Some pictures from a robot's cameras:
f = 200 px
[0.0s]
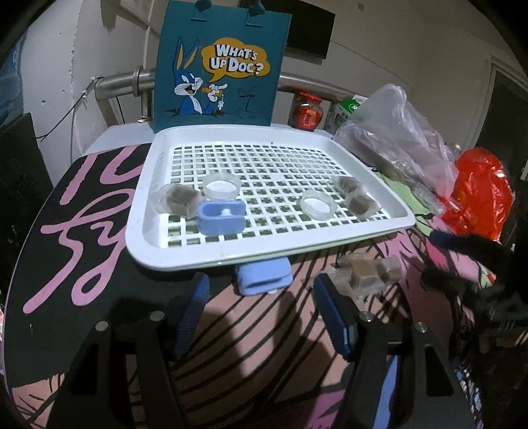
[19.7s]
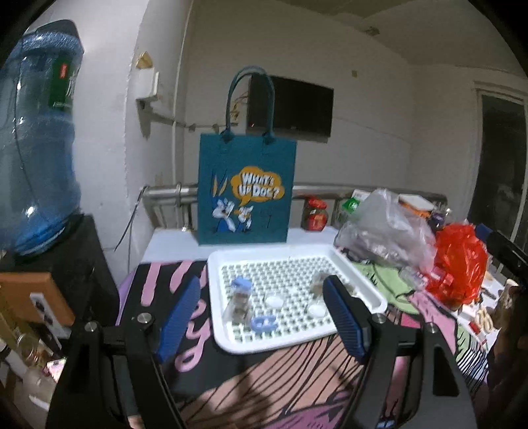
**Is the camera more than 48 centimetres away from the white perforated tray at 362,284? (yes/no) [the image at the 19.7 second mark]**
no

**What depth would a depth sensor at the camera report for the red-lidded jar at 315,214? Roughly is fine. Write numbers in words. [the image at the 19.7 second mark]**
sixty-five centimetres

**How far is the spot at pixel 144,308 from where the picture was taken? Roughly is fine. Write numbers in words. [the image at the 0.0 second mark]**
twelve centimetres

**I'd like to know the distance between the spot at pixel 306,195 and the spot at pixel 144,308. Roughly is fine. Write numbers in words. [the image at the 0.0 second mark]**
nineteen centimetres

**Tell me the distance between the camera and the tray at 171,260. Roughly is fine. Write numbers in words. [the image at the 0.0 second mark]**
twelve centimetres

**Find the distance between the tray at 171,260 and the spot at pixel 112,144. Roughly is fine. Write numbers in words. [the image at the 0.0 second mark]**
thirty-four centimetres

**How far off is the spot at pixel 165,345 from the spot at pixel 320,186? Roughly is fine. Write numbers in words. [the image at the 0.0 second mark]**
twenty-five centimetres

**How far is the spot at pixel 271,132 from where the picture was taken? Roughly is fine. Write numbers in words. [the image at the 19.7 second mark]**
forty-eight centimetres

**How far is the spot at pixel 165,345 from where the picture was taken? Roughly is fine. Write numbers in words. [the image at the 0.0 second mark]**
six centimetres

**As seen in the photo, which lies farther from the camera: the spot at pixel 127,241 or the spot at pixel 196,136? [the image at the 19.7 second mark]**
the spot at pixel 196,136

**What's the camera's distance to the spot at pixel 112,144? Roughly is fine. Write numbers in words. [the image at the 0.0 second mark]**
twenty-nine centimetres

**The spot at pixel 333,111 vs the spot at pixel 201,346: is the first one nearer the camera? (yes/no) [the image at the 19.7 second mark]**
no

